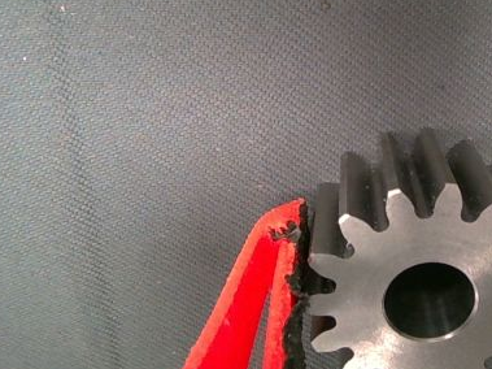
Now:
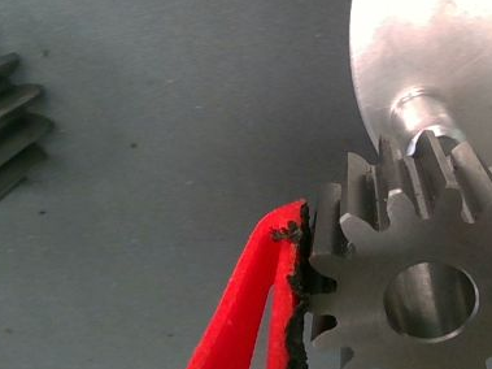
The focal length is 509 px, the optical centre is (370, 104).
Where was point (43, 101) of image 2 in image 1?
out of view
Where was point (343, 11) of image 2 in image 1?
out of view
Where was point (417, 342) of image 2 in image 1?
moved
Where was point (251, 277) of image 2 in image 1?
on the gripper
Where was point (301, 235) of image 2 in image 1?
on the gripper
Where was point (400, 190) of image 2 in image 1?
on the gripper
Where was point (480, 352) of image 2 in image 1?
on the gripper
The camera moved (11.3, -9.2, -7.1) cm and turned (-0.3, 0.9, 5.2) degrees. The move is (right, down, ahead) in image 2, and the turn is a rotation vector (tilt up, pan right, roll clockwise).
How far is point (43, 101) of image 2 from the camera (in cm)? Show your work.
In image 1: out of view, so can't triangulate
Depth ≈ 14.5 cm
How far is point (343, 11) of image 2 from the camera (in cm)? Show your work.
In image 1: out of view, so can't triangulate
Depth ≈ 14.1 cm
